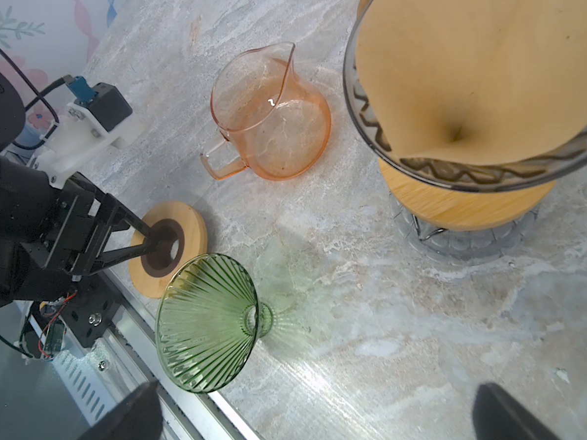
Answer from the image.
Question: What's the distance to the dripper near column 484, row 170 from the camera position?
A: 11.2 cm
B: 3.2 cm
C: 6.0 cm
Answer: A: 11.2 cm

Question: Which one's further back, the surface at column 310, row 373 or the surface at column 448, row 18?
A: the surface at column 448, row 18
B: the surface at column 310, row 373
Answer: B: the surface at column 310, row 373

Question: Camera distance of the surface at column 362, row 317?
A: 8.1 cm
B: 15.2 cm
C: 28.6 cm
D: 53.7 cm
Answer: C: 28.6 cm

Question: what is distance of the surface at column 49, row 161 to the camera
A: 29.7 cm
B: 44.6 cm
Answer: A: 29.7 cm

